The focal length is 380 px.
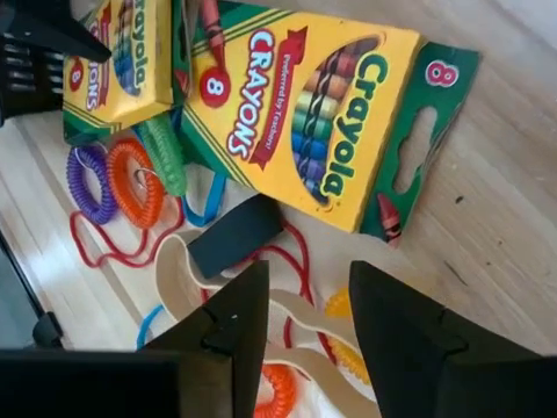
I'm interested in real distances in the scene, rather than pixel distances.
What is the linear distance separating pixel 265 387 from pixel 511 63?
17.8 centimetres

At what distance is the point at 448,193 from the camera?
5.09 inches

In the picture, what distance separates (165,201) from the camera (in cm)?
21.5

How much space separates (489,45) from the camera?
11.4 centimetres

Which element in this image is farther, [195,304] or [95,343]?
[95,343]

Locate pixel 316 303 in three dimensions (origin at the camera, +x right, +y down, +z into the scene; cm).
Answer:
(1.7, 4.2, 16.9)

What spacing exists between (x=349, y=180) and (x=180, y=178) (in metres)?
0.09

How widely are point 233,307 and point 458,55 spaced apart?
102 millimetres

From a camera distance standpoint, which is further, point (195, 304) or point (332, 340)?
point (195, 304)

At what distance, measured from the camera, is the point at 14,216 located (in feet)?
1.16

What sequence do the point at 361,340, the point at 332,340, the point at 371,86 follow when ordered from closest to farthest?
the point at 361,340
the point at 371,86
the point at 332,340

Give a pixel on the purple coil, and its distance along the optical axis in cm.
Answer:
(88, 185), 26.3 cm

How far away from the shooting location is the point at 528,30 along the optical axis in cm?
10.8

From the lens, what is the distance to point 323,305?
168 mm

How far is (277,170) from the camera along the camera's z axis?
15.0 centimetres

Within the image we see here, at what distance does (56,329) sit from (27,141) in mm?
169

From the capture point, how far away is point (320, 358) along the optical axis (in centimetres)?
16.7

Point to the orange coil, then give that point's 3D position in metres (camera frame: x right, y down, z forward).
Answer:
[136, 184], at (-0.085, -0.015, 0.225)

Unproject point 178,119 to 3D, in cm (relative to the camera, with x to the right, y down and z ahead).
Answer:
(-4.8, -4.3, 17.9)
